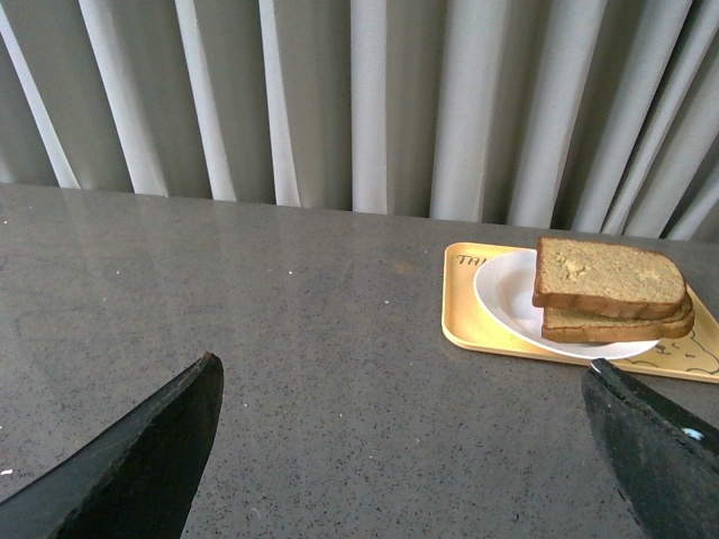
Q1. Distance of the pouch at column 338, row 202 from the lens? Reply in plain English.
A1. I can't tell, because I don't see any pouch.

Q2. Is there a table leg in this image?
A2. No.

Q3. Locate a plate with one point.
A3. column 504, row 299

